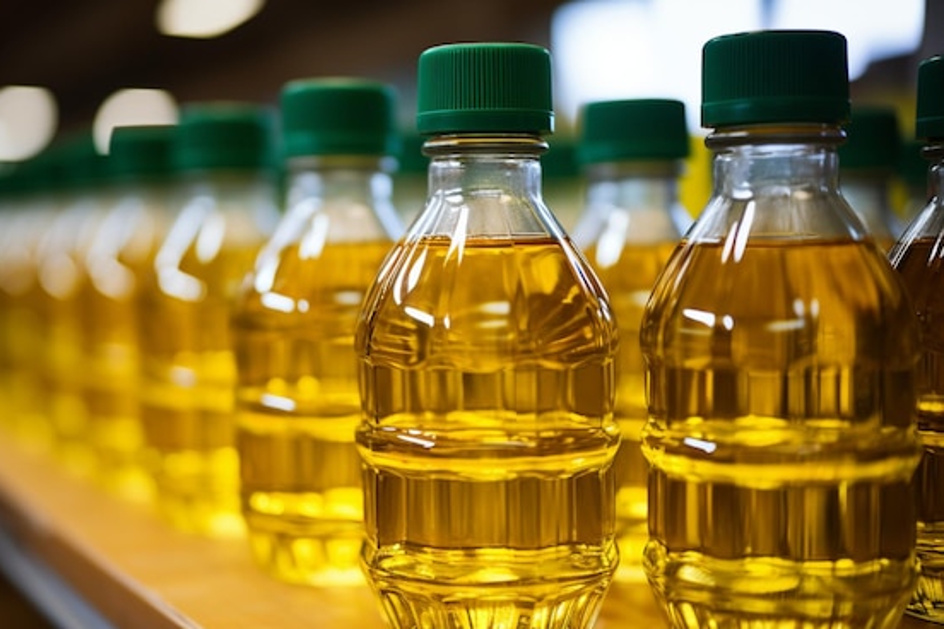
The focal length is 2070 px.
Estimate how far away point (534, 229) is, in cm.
60.7
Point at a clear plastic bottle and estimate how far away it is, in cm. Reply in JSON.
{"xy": [780, 385], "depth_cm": 54.8}
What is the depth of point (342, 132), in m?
0.705
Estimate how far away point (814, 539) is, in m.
0.554
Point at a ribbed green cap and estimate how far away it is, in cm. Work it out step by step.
Pixel: (775, 77)
Endpoints: (703, 82), (847, 74)
Size in pixels = sqrt((847 - 703)^2 + (82 - 74)^2) = 144 px
True size: about 3.8 cm
Distance = focal length * true size / size in pixels = 2070 * 3.8 / 144 = 54.6 cm
